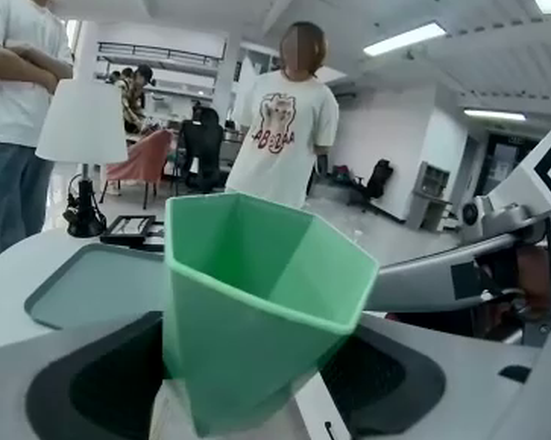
> How far is the tray at (96,282) to the point at (363,99)?
about 6.18 meters
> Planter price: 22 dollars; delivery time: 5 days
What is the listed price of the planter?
The planter is listed at 22 dollars.
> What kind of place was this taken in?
It looks like a bright, open indoor workspace with office chairs and ceiling lights.
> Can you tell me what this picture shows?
A green, angular, open-topped container is seen up close in front of a white table with a lamp and a tray, with people standing in a bright indoor space behind it.
